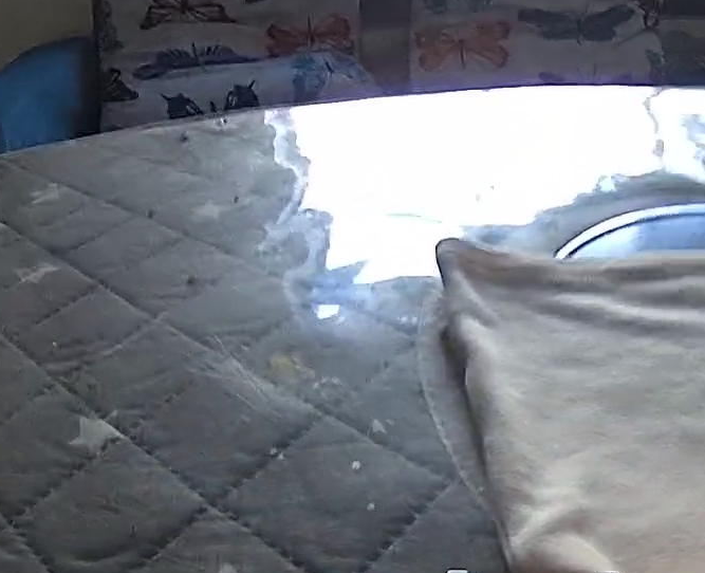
Need depth of the table seen at <31, 396> from the camera. Give it in cm.

30.6

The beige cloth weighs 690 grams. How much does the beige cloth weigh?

The beige cloth weighs 690 grams.

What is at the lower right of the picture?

Beige cloth

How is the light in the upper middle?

It is a very bright, overexposed glare.

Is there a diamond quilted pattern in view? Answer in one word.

Yes

